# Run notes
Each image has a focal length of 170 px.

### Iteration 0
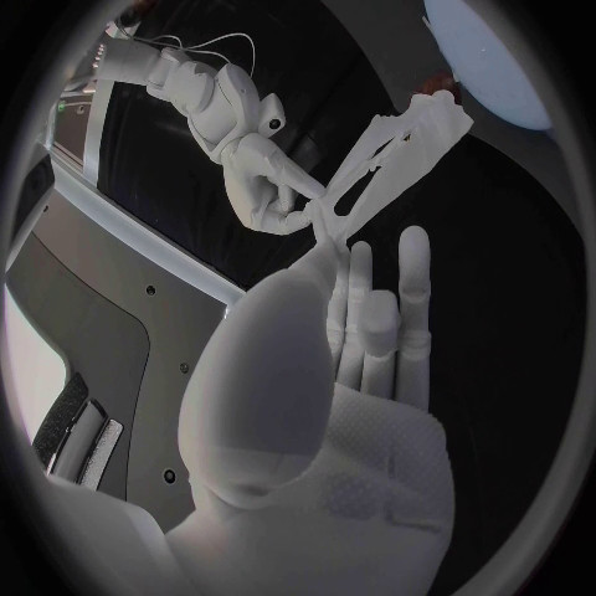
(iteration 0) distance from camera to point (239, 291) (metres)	1.39

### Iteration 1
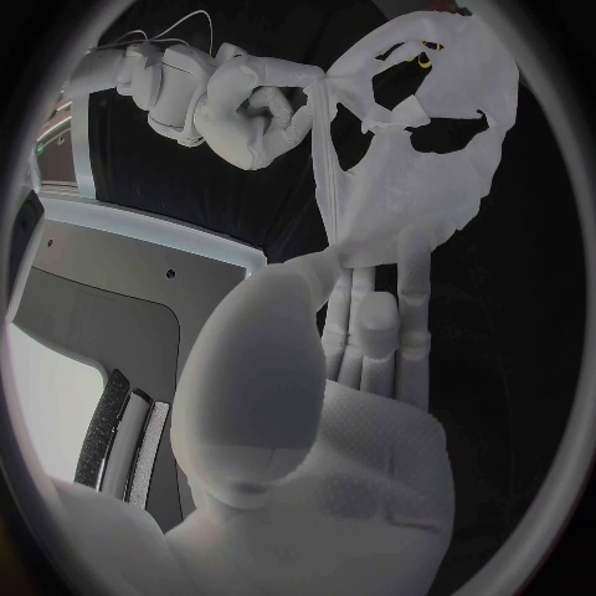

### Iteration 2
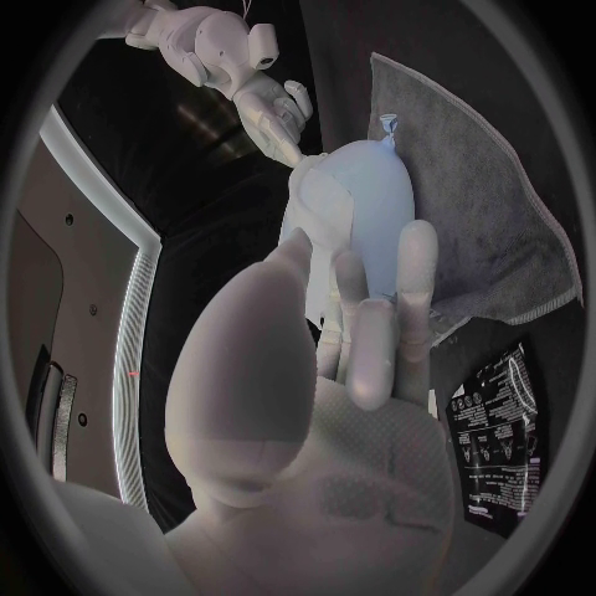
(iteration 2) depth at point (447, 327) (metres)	0.15
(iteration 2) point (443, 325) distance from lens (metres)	0.16
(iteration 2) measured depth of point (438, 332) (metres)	0.17
